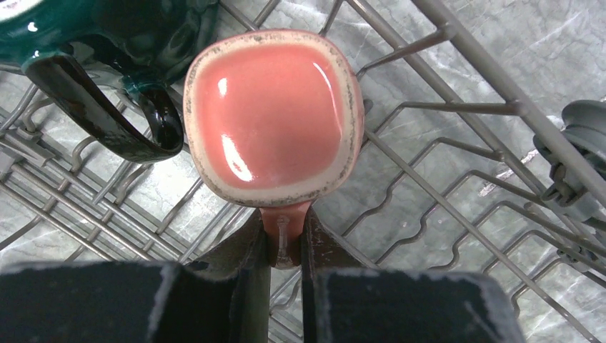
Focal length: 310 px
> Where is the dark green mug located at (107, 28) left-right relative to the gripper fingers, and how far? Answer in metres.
To be in line with the dark green mug located at (107, 28), the fingertips should slide 0.049m to the left.
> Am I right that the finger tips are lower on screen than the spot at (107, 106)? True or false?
True.
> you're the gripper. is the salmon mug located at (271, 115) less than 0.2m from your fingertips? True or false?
True.
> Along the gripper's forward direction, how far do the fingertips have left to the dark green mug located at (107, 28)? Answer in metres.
Along where the gripper points, the separation between its tips and the dark green mug located at (107, 28) is 0.005m.
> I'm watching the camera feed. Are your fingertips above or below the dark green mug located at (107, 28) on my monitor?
The fingertips appear below the dark green mug located at (107, 28) in the shot.
